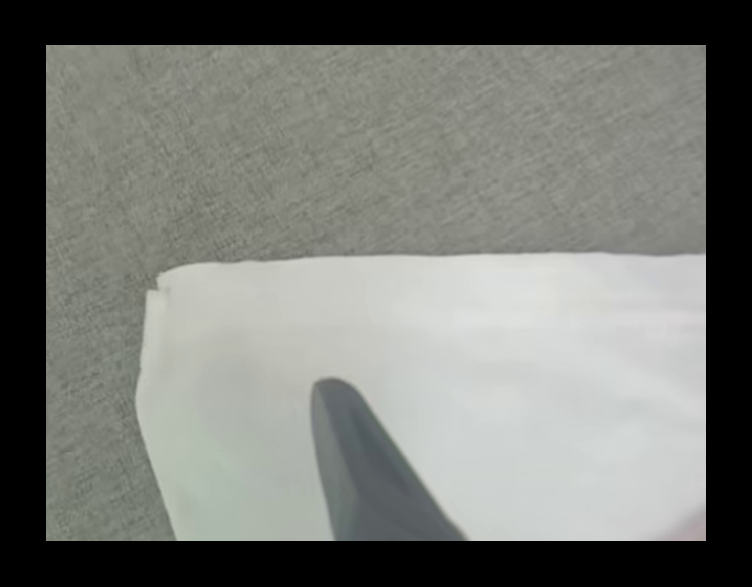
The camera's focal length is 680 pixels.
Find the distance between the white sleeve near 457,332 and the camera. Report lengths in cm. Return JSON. {"result_cm": 16.2}
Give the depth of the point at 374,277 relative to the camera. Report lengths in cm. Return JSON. {"result_cm": 16.2}
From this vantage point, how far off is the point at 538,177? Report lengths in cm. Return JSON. {"result_cm": 18.1}
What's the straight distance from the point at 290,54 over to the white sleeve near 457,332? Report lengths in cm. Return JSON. {"result_cm": 8.0}
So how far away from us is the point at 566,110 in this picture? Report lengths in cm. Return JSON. {"result_cm": 18.8}
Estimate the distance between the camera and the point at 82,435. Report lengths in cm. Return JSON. {"result_cm": 13.9}
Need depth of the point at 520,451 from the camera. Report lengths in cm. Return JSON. {"result_cm": 16.1}
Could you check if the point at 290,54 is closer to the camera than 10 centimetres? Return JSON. {"result": false}
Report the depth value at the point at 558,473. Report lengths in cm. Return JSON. {"result_cm": 16.2}
